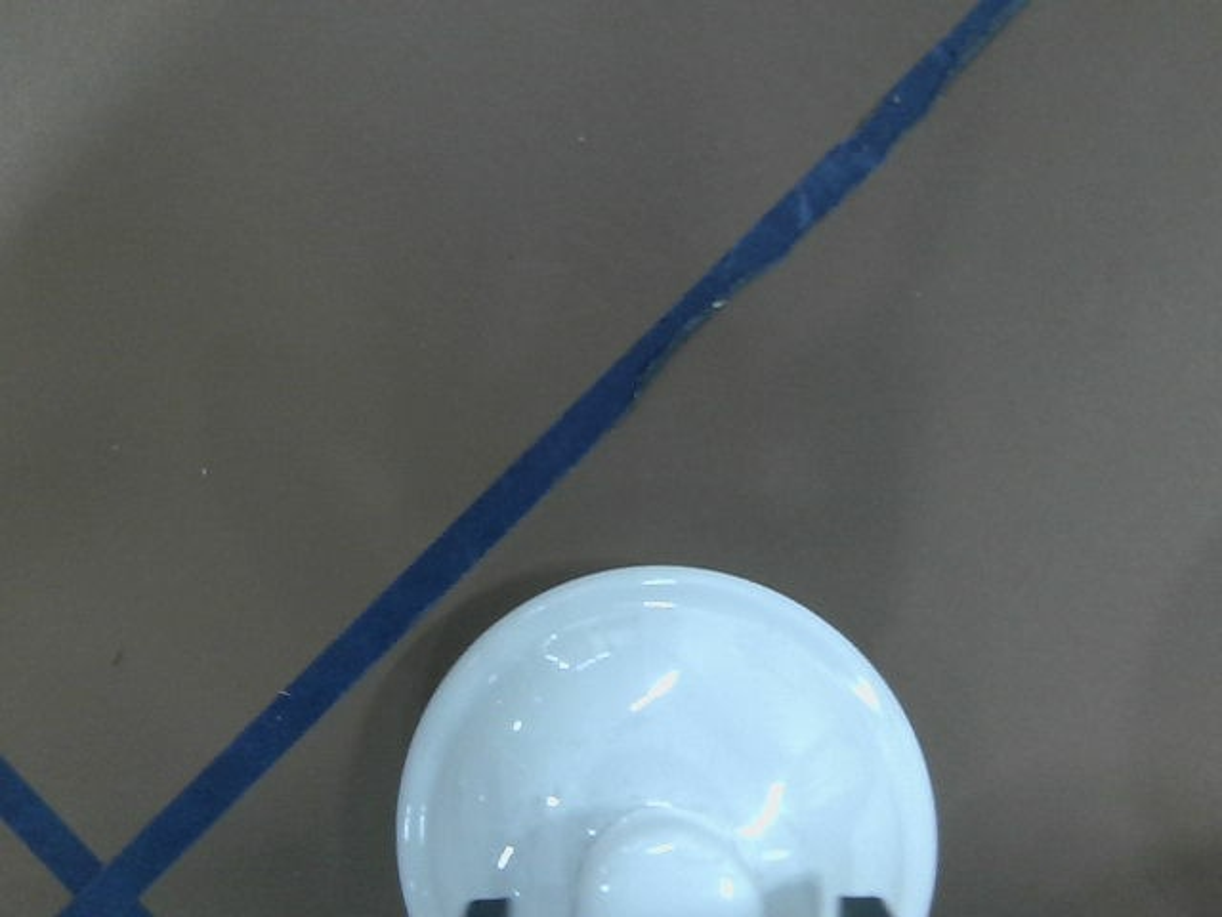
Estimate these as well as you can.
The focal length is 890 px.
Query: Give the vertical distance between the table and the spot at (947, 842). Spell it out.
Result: zero centimetres
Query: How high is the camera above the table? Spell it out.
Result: nineteen centimetres
